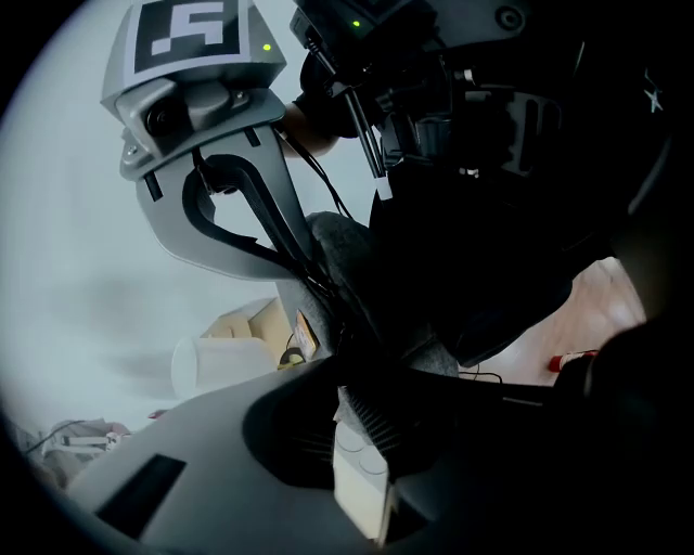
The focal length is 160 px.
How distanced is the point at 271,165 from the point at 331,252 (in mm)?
65

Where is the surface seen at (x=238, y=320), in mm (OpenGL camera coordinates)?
(-418, -164, -548)

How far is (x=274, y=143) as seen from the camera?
3.11 inches

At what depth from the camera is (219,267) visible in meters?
0.074

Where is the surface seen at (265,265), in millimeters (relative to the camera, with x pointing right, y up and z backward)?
(-47, 7, -88)

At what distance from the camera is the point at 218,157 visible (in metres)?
0.064

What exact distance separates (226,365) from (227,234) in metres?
0.274

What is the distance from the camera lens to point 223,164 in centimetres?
6.8

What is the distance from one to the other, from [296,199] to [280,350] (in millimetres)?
635

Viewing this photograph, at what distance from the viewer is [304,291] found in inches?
4.48

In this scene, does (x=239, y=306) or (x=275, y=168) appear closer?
(x=275, y=168)

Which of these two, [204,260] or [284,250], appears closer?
[204,260]

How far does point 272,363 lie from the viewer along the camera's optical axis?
0.309 m

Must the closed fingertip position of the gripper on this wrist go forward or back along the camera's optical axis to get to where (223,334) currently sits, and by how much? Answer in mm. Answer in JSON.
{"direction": "forward", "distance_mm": 387}

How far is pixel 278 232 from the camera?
0.301ft

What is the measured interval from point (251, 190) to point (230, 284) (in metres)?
0.533

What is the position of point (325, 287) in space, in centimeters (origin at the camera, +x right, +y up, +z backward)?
(-1.4, -0.7, -10.5)

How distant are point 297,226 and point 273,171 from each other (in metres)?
0.037

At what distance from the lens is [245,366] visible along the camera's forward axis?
0.255 m

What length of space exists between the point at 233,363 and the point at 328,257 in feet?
0.959

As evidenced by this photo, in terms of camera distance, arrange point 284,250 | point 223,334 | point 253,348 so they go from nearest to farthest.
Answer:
point 284,250, point 253,348, point 223,334

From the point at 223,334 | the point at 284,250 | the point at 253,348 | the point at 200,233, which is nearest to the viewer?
the point at 200,233

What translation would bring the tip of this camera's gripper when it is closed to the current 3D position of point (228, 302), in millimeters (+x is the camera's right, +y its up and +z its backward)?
(-448, -41, -414)

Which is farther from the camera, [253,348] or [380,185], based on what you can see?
[253,348]

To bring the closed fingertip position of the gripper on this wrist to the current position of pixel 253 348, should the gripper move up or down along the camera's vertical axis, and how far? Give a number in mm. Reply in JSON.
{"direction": "down", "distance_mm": 96}

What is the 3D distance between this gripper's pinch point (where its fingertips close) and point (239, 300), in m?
0.609

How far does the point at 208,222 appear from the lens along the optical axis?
7.2 centimetres
